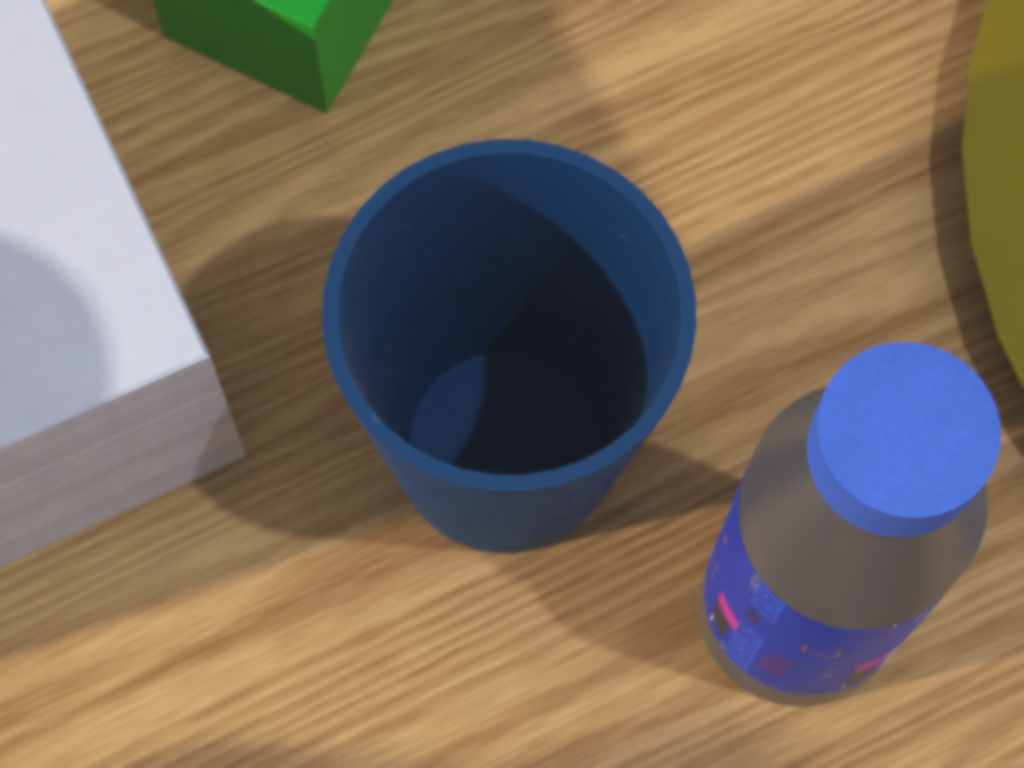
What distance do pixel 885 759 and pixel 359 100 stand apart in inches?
7.71

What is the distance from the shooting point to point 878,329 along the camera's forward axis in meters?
0.513

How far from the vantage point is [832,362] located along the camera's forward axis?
0.510m

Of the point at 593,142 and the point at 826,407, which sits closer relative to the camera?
the point at 826,407

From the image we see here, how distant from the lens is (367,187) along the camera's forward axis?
1.714ft

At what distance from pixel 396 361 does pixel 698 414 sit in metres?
0.076

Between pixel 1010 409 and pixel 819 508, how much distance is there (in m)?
0.144

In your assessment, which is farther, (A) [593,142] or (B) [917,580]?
(A) [593,142]

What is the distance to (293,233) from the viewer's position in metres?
0.518

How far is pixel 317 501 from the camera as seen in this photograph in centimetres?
49.8

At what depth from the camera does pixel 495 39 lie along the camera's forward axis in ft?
1.754

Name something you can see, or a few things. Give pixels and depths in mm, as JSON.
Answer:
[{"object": "cup", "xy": [508, 335], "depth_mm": 498}]

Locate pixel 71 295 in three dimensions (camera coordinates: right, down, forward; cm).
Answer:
(-8.7, -1.7, 43.7)

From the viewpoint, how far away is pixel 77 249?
440mm

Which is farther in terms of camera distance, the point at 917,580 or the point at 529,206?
the point at 529,206

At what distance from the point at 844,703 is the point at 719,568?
5.9 centimetres

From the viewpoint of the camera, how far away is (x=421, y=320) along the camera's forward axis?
18.65 inches

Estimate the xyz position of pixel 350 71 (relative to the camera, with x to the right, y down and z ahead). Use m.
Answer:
(-0.039, -0.075, 0.530)
